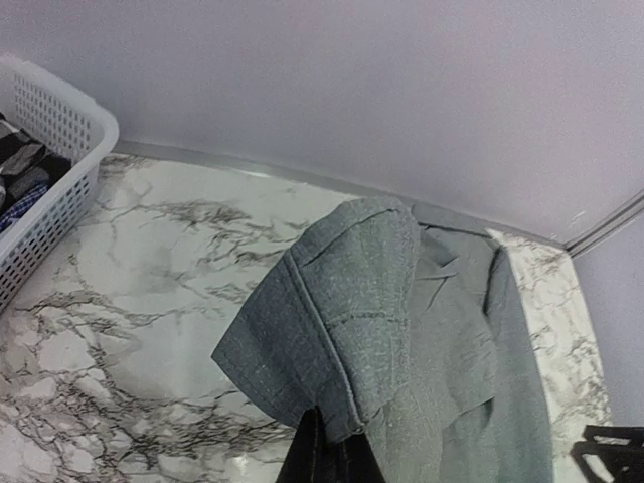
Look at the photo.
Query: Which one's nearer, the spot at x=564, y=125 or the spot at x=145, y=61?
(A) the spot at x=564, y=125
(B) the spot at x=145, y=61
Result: B
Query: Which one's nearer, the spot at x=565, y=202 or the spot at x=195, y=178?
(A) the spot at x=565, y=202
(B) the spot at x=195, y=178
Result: B
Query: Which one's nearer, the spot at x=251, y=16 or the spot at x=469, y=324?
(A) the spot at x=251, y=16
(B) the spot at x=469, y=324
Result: A
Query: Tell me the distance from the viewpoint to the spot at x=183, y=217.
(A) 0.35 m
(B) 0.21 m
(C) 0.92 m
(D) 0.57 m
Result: A
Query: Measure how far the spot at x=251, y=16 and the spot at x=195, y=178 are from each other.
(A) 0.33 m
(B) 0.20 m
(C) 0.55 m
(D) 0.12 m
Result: B
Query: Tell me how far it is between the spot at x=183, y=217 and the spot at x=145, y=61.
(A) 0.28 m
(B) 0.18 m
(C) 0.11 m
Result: B
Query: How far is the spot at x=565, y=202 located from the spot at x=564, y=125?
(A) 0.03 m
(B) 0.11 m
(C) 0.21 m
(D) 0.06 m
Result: C
